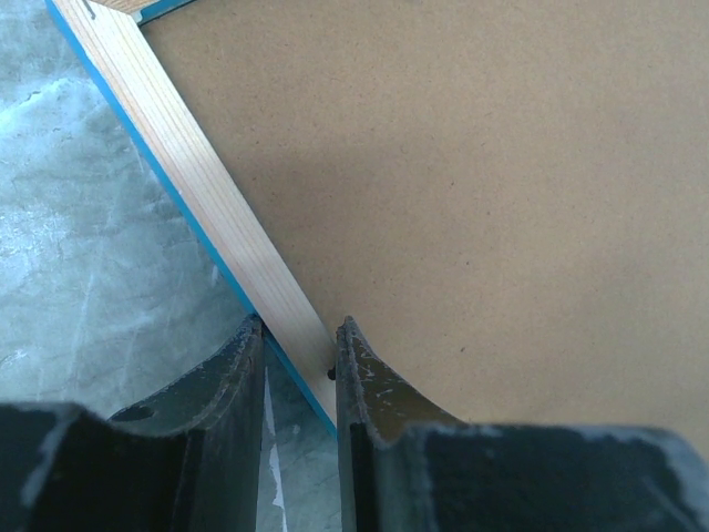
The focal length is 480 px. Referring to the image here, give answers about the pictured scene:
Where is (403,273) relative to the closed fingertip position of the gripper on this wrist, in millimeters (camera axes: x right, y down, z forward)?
(33, -16, 20)

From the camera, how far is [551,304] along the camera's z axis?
199mm

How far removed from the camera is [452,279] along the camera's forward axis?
177 mm

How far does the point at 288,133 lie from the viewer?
149 millimetres

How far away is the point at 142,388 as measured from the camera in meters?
0.14

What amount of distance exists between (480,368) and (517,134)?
0.297ft

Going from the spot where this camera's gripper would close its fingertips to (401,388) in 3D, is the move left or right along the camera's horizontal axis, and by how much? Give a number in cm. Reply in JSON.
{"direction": "right", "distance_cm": 2.4}

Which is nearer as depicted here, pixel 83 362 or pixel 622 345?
pixel 83 362

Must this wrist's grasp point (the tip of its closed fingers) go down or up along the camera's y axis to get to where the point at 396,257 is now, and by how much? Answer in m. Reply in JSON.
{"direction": "up", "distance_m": 0.021}

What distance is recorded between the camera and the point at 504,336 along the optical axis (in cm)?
19.0

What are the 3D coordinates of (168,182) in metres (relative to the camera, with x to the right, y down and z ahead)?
(-0.051, -0.023, 0.128)

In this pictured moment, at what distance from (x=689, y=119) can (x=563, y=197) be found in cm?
8.8

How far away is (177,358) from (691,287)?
23.8 cm

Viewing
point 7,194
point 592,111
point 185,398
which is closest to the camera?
point 185,398

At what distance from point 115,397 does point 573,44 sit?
21.2 cm

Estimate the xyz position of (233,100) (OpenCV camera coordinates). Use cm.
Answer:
(-3.7, -5.0, 14.1)

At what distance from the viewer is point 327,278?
0.16 metres

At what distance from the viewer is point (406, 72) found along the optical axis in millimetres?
165

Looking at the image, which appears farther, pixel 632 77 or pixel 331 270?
pixel 632 77

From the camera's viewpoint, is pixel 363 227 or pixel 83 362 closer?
pixel 83 362

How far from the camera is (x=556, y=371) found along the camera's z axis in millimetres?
203

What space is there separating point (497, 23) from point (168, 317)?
15.7cm

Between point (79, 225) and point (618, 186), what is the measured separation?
210 mm

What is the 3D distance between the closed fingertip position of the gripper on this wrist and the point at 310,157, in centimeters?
5.3

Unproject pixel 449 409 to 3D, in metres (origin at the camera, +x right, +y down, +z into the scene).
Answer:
(0.035, 0.054, 0.181)

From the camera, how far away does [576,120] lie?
199mm

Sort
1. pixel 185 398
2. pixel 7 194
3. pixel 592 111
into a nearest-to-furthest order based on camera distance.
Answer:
1. pixel 185 398
2. pixel 7 194
3. pixel 592 111
